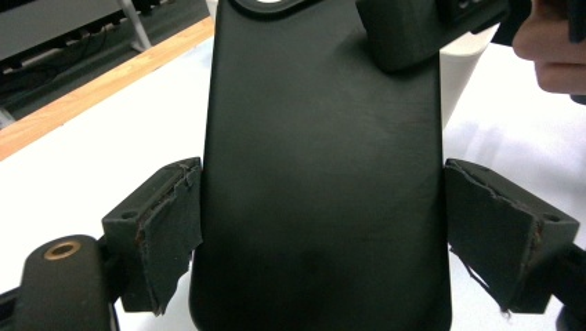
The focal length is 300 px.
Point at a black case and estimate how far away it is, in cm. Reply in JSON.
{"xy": [322, 251], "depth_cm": 8.7}
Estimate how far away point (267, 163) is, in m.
0.092
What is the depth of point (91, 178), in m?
0.283
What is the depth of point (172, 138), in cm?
31.2
